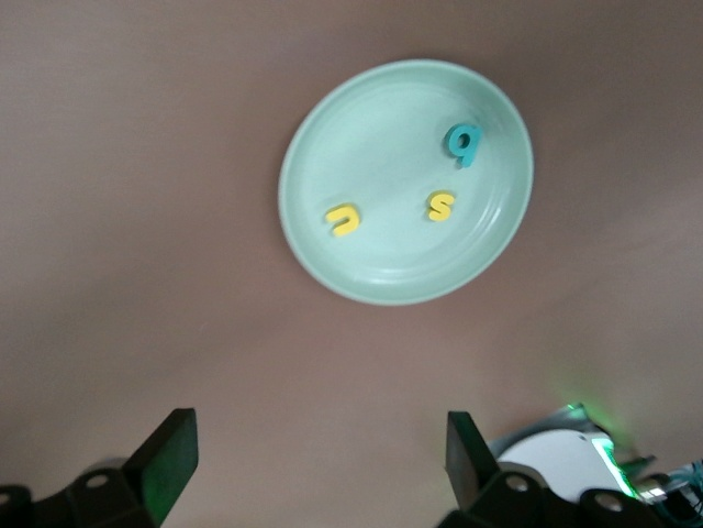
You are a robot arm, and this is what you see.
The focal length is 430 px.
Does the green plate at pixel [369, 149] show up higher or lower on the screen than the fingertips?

higher

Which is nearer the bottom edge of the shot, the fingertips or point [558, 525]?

point [558, 525]

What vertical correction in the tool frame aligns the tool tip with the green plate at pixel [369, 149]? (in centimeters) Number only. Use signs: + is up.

12.9

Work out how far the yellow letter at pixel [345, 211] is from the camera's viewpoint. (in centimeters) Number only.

34.6

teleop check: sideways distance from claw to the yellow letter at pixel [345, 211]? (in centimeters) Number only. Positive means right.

0.6

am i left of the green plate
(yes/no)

yes

